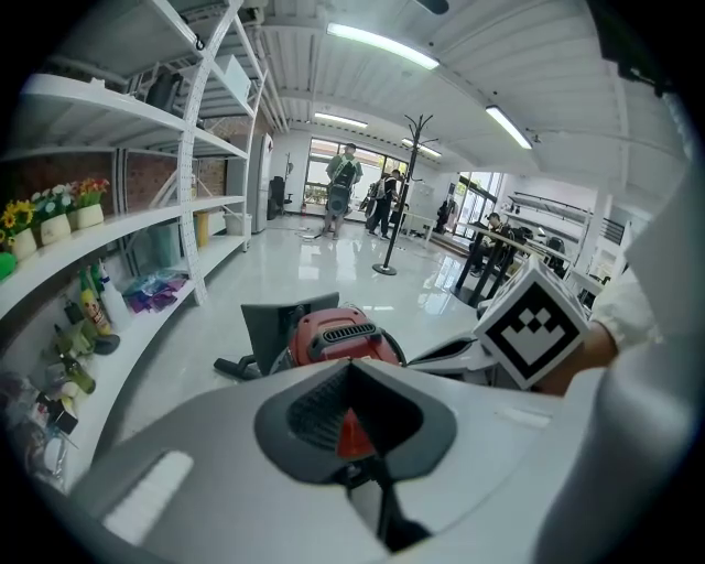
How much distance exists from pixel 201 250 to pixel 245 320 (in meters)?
1.255

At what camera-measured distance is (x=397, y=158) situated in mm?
4628

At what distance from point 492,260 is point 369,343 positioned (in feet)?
5.424

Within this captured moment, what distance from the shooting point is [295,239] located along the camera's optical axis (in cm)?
245.0

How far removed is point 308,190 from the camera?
15.499ft

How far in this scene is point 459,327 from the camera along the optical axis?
3.744 ft

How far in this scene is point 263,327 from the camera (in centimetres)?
39.9

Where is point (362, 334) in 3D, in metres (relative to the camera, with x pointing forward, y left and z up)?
(0.291, -0.022, -0.095)

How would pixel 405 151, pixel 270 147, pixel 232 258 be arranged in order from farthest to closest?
pixel 405 151
pixel 270 147
pixel 232 258

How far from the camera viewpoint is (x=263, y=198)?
234.5 centimetres

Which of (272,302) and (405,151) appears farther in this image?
(405,151)

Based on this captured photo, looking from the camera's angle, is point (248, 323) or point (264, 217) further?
point (264, 217)

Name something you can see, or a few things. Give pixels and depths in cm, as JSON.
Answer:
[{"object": "vacuum", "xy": [335, 331], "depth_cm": 28.0}]

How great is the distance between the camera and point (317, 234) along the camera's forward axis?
2985 millimetres

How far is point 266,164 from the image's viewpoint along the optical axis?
2050mm

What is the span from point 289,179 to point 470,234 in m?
6.792

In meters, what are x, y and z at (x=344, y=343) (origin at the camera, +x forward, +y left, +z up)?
(0.303, 0.013, -0.116)

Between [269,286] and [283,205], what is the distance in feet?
13.614
